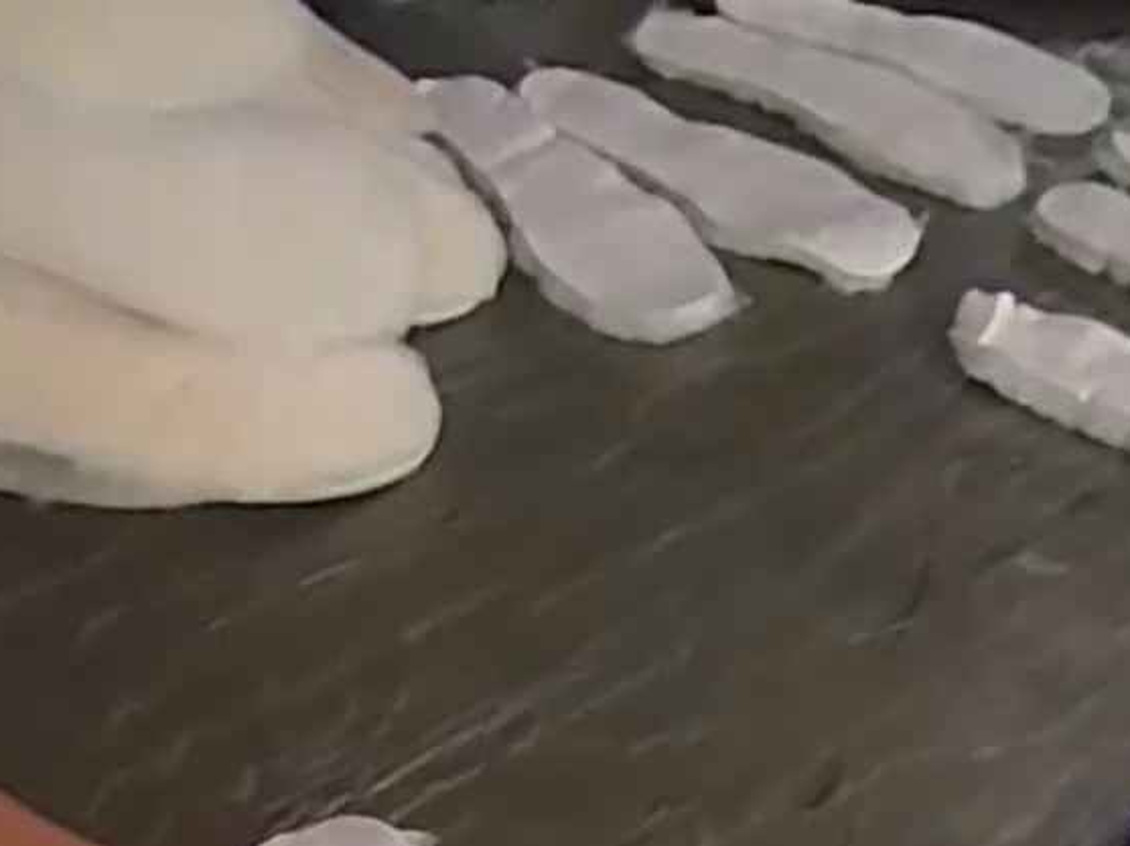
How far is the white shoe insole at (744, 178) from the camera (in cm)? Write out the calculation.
Opposite edges: (517, 87), (921, 241)
Real size ≈ 25.6 cm
Size in pixels = √((921 - 517)² + (241 - 87)²) = 432 px
Focal length ≈ 1550 px
Distance = focal length · real size / size in pixels = 1550 · 25.6 / 432 = 91.9 cm
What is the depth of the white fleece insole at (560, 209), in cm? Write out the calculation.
Opposite edges: (417, 81), (739, 308)
Real size ≈ 22.0 cm
Size in pixels = √((739 - 417)² + (308 - 81)²) = 394 px
Distance = focal length · real size / size in pixels = 1550 · 22.0 / 394 = 86.5 cm
